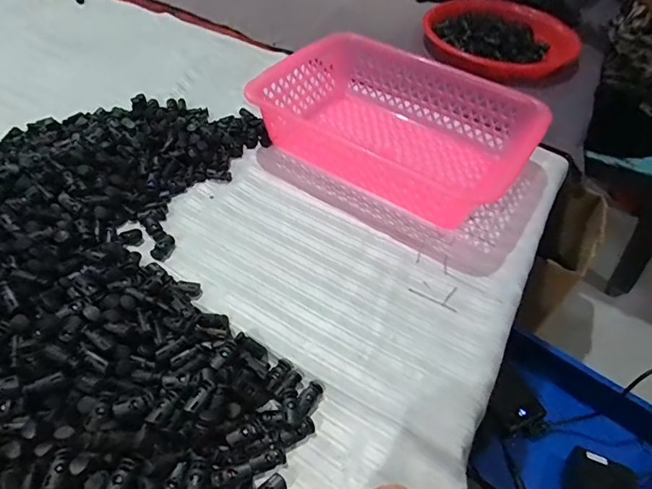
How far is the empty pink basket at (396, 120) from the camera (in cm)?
51.9
